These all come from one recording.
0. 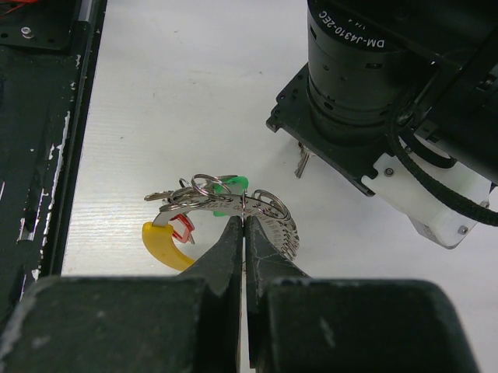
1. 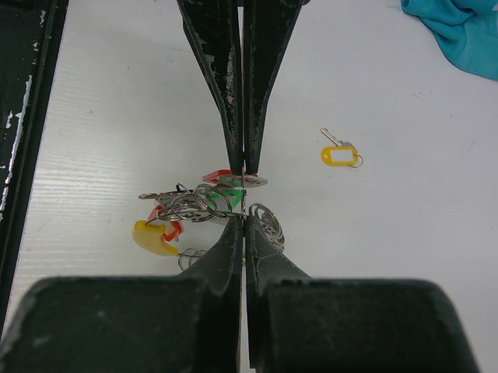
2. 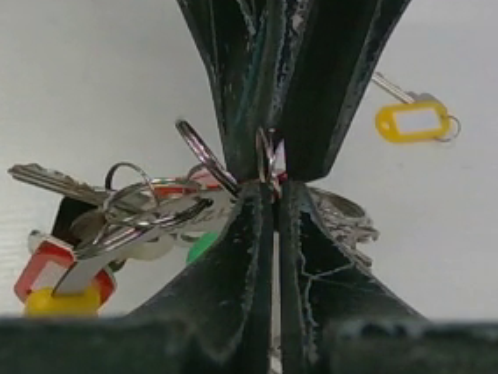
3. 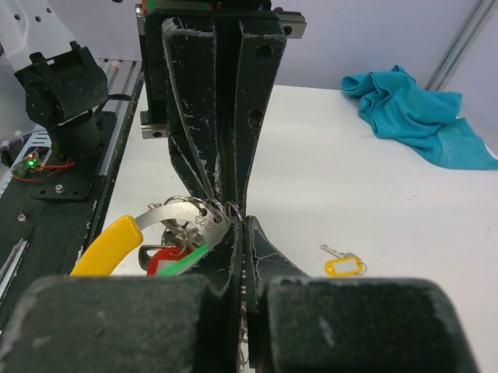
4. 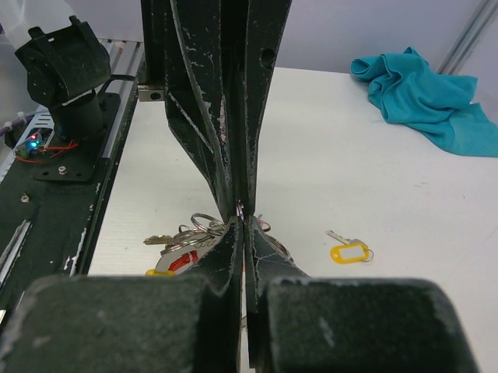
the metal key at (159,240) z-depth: 349 millimetres
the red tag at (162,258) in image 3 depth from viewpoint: 175 millimetres
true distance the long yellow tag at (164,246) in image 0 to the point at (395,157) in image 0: 156 millimetres
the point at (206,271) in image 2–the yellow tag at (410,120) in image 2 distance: 314 millimetres
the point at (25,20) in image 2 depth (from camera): 336 millimetres
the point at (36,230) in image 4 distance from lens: 335 millimetres
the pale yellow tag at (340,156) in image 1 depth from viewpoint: 352 millimetres
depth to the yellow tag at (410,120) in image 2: 389 millimetres
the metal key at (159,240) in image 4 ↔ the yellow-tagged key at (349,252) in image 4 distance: 226 millimetres
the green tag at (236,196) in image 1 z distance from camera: 160 millimetres
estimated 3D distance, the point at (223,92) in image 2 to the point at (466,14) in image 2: 333 millimetres
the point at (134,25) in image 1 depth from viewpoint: 305 millimetres
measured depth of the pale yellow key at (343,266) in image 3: 374 millimetres
